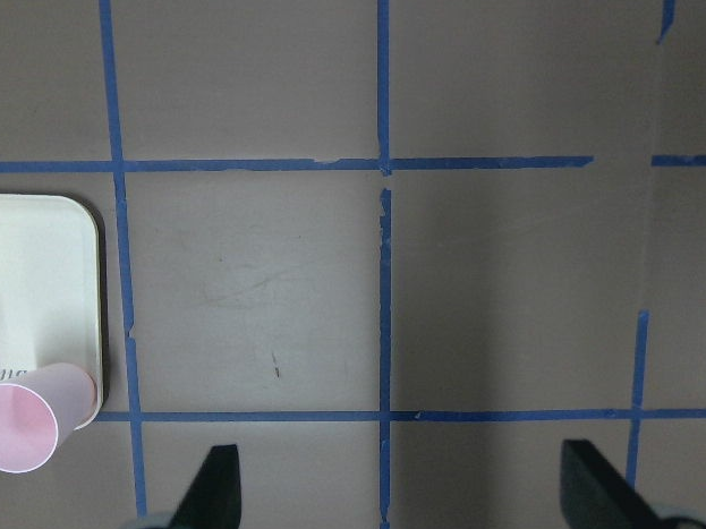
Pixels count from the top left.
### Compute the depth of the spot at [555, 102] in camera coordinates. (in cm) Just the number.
45.9

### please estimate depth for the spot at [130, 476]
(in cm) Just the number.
52.0

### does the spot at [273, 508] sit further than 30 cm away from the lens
yes

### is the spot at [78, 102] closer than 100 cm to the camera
yes

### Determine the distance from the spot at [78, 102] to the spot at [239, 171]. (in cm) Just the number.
15.4

